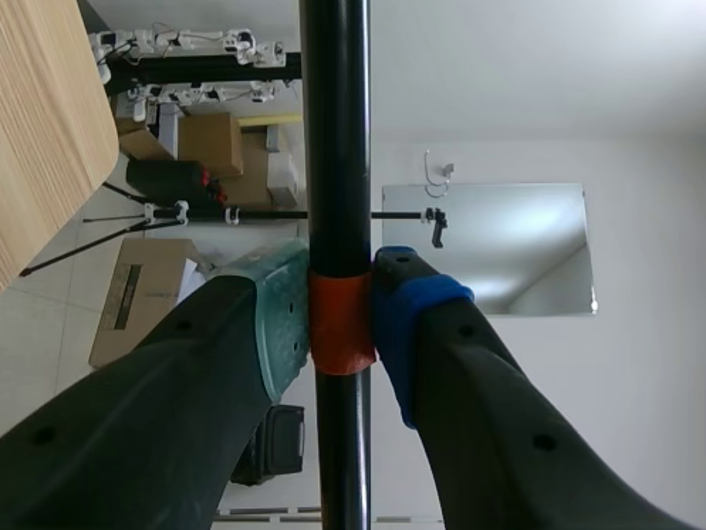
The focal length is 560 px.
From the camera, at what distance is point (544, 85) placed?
200.5 centimetres

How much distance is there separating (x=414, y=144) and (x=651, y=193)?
42.09 inches

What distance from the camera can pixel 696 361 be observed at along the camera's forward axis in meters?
2.156

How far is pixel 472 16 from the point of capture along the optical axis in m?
1.663

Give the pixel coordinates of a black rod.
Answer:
(331,81)

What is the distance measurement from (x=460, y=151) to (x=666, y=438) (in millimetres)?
1463

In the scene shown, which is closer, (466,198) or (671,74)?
(671,74)

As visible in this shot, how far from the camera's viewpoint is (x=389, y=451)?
2.197 metres

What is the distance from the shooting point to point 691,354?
2167mm

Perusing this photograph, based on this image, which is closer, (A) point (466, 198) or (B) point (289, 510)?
(B) point (289, 510)

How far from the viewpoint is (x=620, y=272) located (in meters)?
2.280

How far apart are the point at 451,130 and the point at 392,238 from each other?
53.6 centimetres

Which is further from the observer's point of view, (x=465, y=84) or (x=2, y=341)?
(x=465, y=84)

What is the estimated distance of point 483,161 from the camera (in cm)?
245.9

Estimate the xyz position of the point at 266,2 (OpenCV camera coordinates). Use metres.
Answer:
(-0.259, -0.787, 1.654)

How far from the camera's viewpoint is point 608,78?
6.366 feet

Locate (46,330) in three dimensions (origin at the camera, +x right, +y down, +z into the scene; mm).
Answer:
(-859, 182, 1619)

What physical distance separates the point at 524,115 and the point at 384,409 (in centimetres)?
133.9
